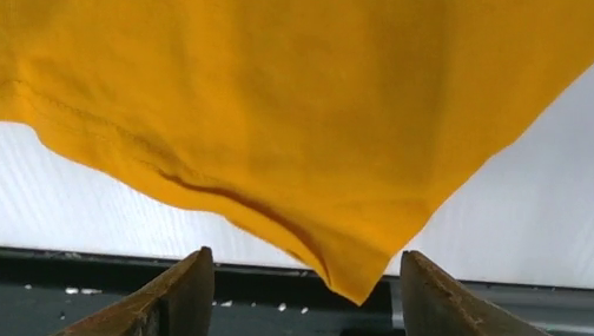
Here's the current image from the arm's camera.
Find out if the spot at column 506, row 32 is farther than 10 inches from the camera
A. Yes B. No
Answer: B
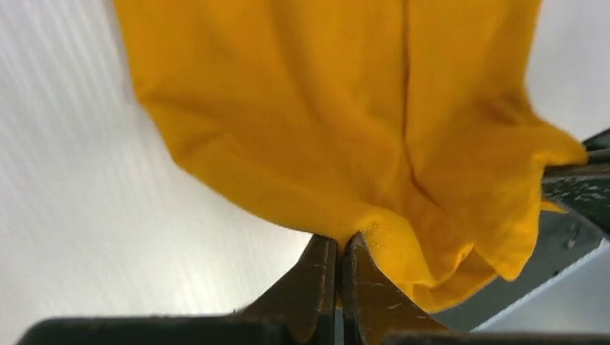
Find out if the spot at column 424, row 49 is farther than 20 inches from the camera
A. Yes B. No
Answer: B
